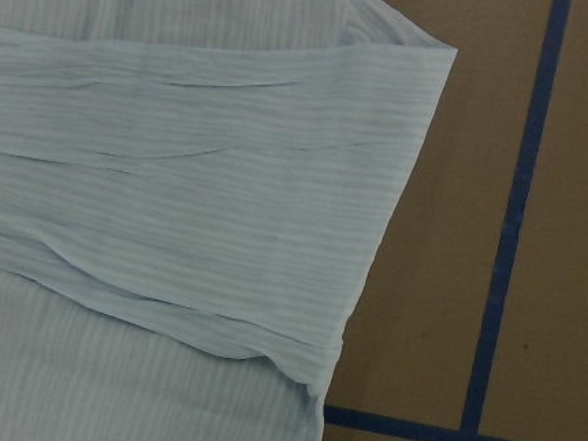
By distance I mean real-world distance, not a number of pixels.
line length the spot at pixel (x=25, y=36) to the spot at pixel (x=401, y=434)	29 cm
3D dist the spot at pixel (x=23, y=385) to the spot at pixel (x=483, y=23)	31 cm
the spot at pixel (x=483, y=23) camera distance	34 cm
